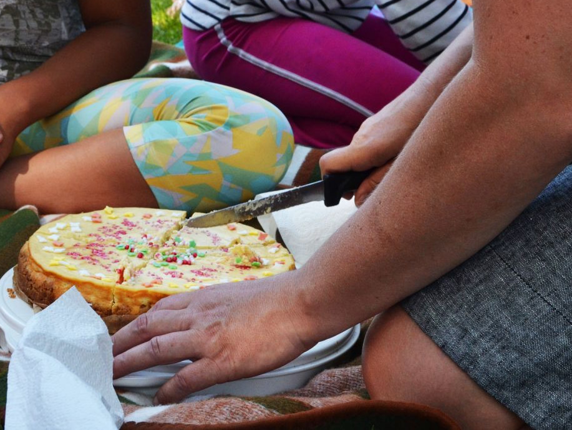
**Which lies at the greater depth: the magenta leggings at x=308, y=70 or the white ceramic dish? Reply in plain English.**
The magenta leggings is the farther one.

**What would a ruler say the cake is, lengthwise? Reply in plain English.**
25.9 cm or so.

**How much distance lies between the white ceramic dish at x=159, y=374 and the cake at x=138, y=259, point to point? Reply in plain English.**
That's roughly 17.1 cm.

